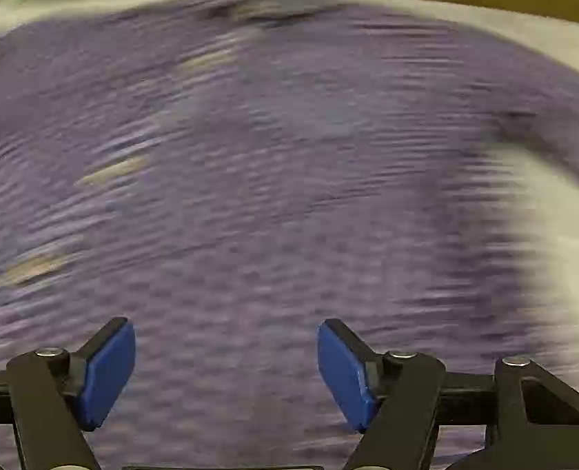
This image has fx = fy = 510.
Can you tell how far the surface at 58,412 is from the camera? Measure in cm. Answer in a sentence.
The depth of the surface at 58,412 is 7.1 cm.
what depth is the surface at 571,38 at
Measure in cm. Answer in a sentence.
The surface at 571,38 is at a depth of 48.2 cm.
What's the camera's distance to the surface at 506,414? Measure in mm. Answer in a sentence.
The surface at 506,414 has a depth from the camera of 75 mm.
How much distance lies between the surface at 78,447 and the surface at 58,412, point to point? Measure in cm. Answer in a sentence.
The distance from the surface at 78,447 to the surface at 58,412 is 1.1 cm.
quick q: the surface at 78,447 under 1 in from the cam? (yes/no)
no
